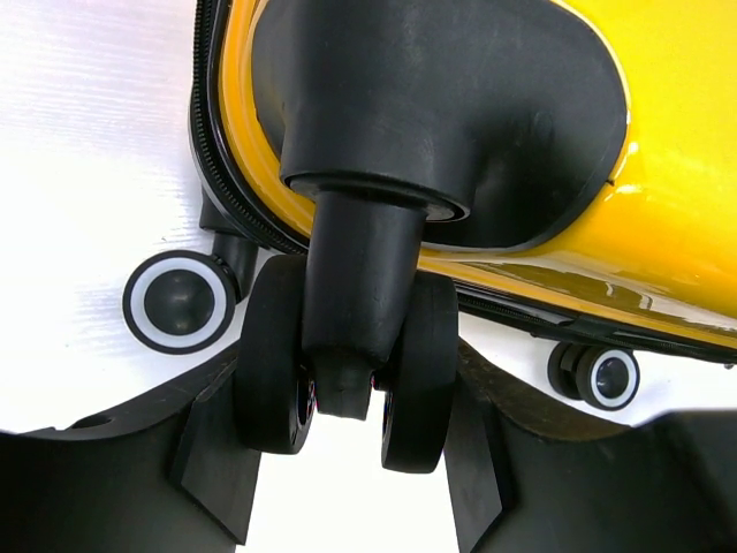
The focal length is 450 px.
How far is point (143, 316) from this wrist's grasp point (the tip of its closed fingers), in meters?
0.15

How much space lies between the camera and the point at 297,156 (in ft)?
0.27

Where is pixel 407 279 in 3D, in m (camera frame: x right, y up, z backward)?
(0.007, 0.001, -0.095)

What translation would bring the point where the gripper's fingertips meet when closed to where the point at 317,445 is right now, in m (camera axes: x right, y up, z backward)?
(-0.032, -0.097, -0.163)

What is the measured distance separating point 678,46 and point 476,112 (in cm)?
5.3

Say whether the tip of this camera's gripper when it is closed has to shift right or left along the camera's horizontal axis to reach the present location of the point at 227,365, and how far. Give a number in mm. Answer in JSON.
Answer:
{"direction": "left", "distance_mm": 28}

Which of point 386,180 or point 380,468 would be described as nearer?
point 386,180

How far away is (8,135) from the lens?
9.23 inches

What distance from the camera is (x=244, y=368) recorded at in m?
0.10

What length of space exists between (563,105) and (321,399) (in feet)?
0.28

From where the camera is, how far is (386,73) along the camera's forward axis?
0.08m

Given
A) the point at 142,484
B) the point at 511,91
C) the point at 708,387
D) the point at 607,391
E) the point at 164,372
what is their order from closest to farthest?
the point at 142,484 < the point at 511,91 < the point at 164,372 < the point at 607,391 < the point at 708,387

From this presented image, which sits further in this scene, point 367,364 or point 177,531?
point 367,364

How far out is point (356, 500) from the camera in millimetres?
327

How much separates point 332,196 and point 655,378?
486mm

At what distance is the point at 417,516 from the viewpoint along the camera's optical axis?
13.74 inches

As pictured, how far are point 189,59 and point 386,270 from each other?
24.7 cm

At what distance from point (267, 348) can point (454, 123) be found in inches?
2.41

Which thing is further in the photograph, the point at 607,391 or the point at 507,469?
the point at 607,391

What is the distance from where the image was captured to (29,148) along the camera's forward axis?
238 millimetres

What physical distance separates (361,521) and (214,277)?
0.21m

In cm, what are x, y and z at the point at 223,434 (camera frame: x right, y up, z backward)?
(-3.2, -3.3, -9.6)

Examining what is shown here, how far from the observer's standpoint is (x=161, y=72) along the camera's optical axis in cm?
26.2

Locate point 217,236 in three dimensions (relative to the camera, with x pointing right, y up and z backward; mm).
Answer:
(-90, 27, -262)

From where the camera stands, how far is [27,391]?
243mm

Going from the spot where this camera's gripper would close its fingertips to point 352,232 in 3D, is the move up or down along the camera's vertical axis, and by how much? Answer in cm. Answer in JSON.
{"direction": "up", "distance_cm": 2.6}

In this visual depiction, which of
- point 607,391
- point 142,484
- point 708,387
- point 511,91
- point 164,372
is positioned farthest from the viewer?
point 708,387
